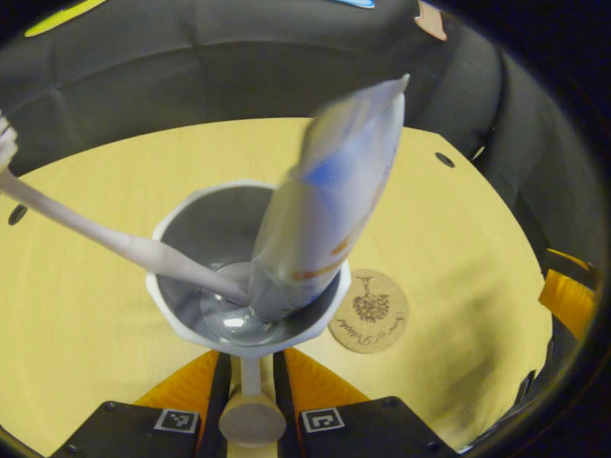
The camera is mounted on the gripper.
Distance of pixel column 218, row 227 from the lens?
10.5 centimetres
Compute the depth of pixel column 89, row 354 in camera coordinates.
12.9 centimetres
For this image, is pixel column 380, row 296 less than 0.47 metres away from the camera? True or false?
true
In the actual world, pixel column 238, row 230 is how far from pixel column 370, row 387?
20.7 centimetres
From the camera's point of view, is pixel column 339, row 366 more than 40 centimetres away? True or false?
false
